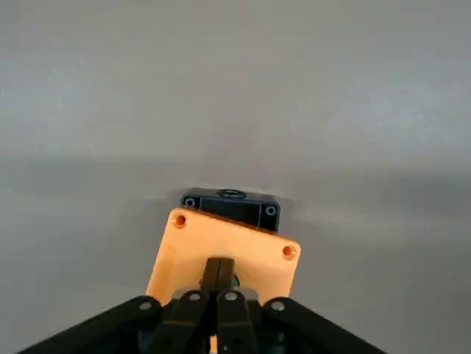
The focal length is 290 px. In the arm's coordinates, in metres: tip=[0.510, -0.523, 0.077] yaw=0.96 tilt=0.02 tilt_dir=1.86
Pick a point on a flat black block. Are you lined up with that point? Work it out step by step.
Flat black block: at (230, 206)
Spot straight below the gripper: (226, 233)
Gap right in the picture: about 0.005 m
Gap up in the picture: about 0.028 m
Picture right, in the arm's axes = (cos(yaw), sin(yaw)) = (cos(0.96), sin(0.96)) = (0.574, 0.819)
Picture up, in the arm's axes = (-sin(yaw), cos(yaw)) = (-0.819, 0.574)
Move = gap right * picture right + gap up * picture up = 0.005 * (0.574, 0.819) + 0.028 * (-0.819, 0.574) = (-0.020, 0.020) m
Target = tip + move = (0.510, -0.523) + (-0.020, 0.020) = (0.490, -0.503) m
Distance to move = sqrt((-0.020)^2 + 0.020^2) = 0.028 m
Lined up (within 0.02 m)? 0.028 >= 0.02, so no
